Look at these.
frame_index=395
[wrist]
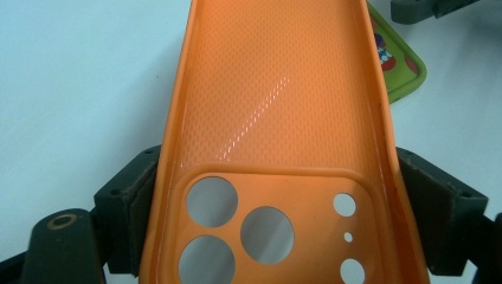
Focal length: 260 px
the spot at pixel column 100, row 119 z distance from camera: 16.4 centimeters
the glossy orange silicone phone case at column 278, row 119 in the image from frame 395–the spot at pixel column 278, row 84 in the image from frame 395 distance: 1.5 centimeters
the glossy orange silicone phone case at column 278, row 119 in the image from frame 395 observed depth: 9.1 centimeters
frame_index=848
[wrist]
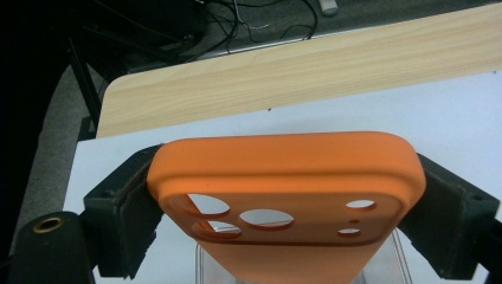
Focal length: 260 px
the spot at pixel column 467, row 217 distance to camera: 6.2 centimeters
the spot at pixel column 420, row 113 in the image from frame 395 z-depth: 18.5 centimeters
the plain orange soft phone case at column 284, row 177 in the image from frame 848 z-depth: 6.2 centimeters
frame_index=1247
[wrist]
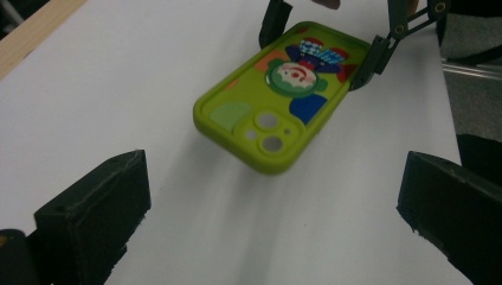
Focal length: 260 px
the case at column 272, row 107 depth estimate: 17.4 centimeters
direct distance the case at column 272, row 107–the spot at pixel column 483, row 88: 147.7 centimeters
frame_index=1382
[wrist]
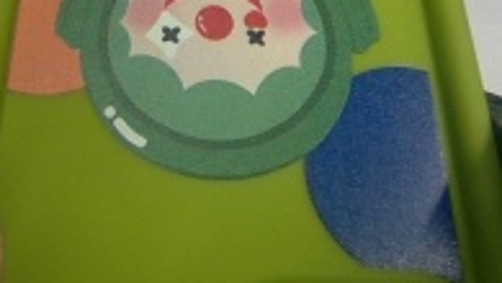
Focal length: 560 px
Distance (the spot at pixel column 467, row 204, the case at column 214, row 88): 3.4 centimeters
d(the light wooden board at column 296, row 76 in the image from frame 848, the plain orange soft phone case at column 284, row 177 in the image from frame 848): 24.4 centimeters
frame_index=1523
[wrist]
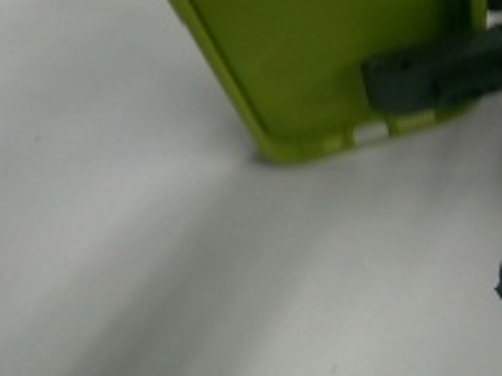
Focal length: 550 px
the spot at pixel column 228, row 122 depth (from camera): 21.4 centimeters
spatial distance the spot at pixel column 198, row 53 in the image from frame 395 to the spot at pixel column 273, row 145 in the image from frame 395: 4.8 centimeters
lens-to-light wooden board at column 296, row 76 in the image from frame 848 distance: 28.8 centimeters
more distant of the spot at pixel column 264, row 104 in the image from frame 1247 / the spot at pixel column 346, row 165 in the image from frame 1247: the spot at pixel column 346, row 165 in the image from frame 1247
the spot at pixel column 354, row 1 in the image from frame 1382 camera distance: 8.2 centimeters
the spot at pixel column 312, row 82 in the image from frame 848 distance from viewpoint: 28.1 centimeters
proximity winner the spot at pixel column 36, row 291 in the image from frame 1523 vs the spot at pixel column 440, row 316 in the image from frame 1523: the spot at pixel column 36, row 291 in the image from frame 1523
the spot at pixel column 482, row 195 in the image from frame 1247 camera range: 6.2 centimeters
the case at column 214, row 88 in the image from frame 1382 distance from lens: 7.5 centimeters
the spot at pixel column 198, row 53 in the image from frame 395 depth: 10.1 centimeters
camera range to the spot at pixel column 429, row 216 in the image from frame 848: 7.3 centimeters
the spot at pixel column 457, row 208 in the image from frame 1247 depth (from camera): 6.8 centimeters
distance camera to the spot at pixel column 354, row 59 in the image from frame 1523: 17.0 centimeters
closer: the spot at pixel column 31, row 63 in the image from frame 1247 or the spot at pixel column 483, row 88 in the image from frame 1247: the spot at pixel column 31, row 63 in the image from frame 1247
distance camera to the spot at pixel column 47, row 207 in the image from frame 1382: 6.8 centimeters
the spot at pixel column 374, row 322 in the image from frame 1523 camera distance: 19.6 centimeters
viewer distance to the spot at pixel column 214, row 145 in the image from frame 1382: 7.3 centimeters
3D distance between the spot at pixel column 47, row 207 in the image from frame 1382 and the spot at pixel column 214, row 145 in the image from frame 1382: 2.3 centimeters
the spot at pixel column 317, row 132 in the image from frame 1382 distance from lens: 7.6 centimeters
